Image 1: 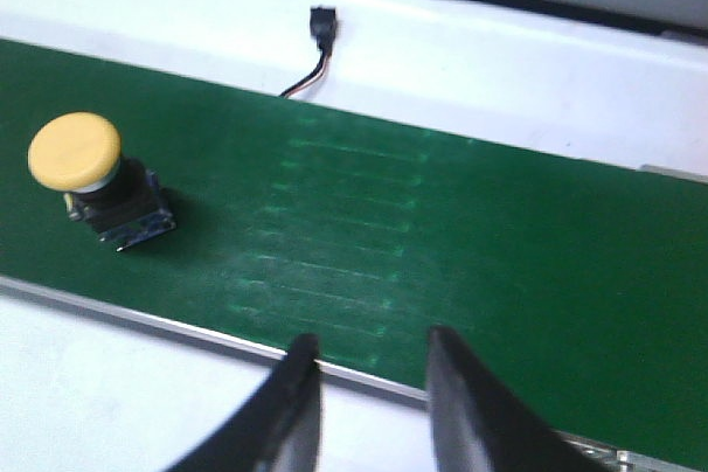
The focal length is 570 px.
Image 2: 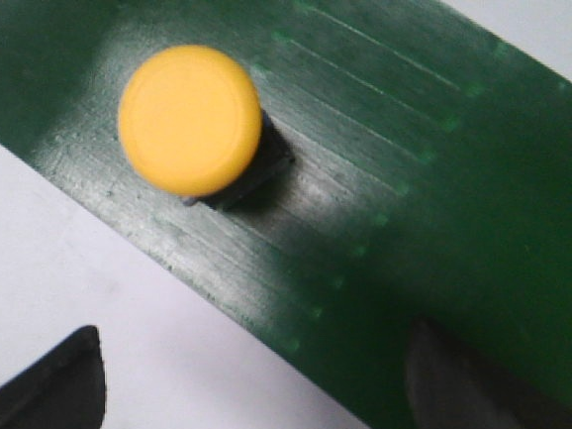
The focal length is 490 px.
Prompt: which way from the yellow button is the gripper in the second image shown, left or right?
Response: right

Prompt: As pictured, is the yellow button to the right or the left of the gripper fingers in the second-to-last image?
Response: left

